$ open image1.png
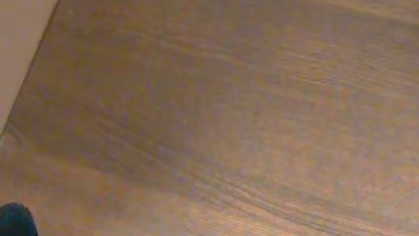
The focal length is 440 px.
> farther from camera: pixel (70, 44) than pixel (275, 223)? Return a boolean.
True
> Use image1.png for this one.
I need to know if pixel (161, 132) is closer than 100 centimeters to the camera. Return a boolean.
True
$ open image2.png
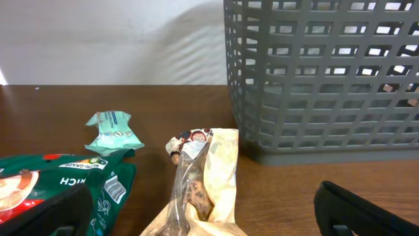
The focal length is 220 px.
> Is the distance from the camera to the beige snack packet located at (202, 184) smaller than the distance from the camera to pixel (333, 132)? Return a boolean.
True
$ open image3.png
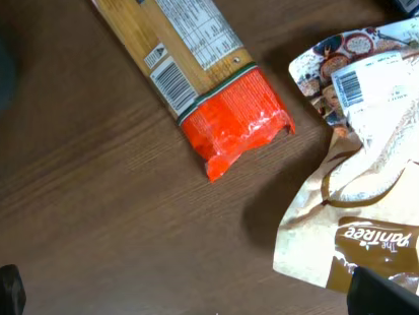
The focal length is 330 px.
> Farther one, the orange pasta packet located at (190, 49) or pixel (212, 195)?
Pixel (212, 195).
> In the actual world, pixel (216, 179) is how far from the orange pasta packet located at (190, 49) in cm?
~11.8 centimeters.
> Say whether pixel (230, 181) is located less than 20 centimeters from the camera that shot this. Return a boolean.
False
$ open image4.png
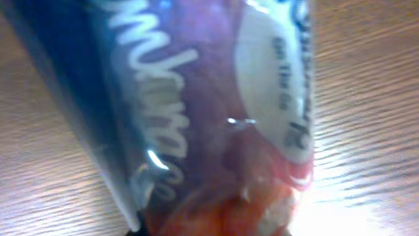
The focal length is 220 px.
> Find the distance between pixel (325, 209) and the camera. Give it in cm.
~13.1 centimeters.
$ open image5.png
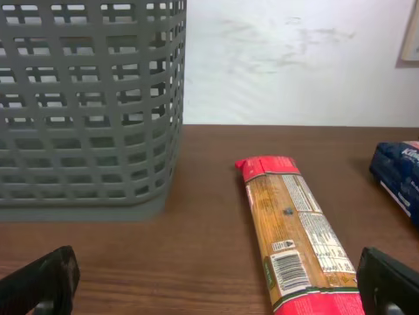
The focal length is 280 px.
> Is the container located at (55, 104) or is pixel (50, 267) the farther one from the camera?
The container located at (55, 104).
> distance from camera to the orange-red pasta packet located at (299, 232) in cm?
~29.4 centimeters.
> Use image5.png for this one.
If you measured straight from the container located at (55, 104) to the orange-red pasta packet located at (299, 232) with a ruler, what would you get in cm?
~27.0 centimeters.
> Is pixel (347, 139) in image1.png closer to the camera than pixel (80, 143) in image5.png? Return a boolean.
False
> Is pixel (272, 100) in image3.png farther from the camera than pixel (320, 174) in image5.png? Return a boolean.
False
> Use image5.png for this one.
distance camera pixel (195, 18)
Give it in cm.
~52.7 centimeters.
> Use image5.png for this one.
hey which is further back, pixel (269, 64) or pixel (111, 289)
Pixel (269, 64).
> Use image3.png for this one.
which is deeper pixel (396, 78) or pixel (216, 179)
Pixel (216, 179).
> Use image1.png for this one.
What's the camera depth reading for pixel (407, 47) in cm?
~49.8 centimeters.
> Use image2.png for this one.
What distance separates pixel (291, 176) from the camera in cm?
~33.2 centimeters.
